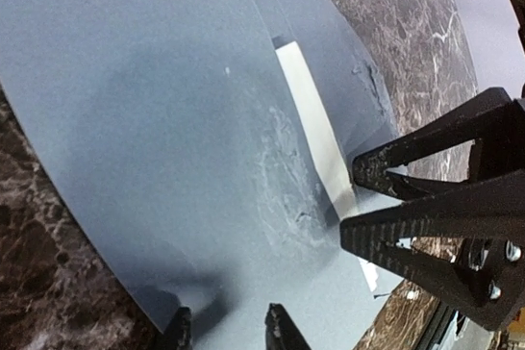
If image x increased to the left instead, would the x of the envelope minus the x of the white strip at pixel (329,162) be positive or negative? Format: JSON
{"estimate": "positive"}

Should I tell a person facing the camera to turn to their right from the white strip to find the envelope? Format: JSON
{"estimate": "yes"}

